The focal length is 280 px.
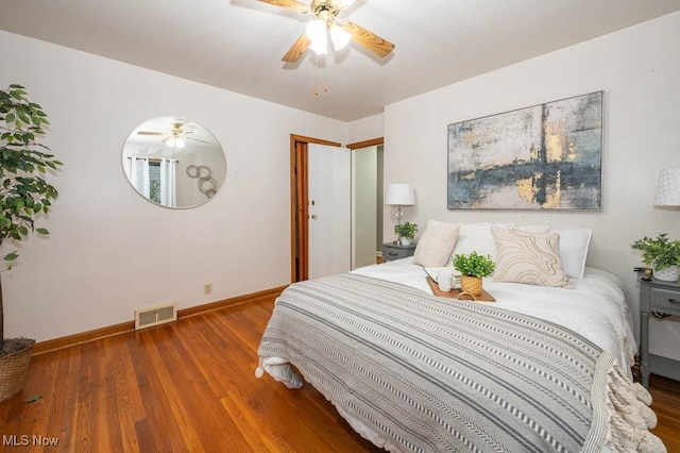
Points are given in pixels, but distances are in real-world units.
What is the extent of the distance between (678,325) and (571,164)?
1318mm

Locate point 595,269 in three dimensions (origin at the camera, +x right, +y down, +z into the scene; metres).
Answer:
(1.92, 0.32, 2.10)

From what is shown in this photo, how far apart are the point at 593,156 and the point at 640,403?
6.46 ft

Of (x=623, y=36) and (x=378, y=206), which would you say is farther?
(x=378, y=206)

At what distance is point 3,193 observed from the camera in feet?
6.69

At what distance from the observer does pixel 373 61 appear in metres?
2.46

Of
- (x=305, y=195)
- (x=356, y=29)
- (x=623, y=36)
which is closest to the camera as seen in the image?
(x=356, y=29)

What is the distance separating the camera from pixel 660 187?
1.73m

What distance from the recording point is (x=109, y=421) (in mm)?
1517

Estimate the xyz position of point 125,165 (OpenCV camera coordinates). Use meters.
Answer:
(-1.96, -0.56, 2.56)

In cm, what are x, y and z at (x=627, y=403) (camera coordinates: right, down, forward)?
(86, 53, 83)

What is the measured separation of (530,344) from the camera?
984 millimetres

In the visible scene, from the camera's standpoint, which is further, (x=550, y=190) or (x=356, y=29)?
(x=550, y=190)

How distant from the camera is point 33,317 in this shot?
87.3 inches

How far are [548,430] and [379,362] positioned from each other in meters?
0.54

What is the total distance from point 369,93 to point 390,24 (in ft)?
3.85

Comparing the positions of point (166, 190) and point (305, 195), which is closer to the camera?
point (166, 190)

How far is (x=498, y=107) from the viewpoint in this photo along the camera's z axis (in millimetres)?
2633

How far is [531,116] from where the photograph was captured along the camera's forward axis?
2424mm

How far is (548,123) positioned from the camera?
7.67ft

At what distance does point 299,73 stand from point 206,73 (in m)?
0.91

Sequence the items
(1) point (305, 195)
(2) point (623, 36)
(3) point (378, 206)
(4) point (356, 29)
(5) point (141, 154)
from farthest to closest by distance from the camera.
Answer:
1. (3) point (378, 206)
2. (1) point (305, 195)
3. (5) point (141, 154)
4. (2) point (623, 36)
5. (4) point (356, 29)

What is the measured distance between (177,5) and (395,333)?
234 centimetres
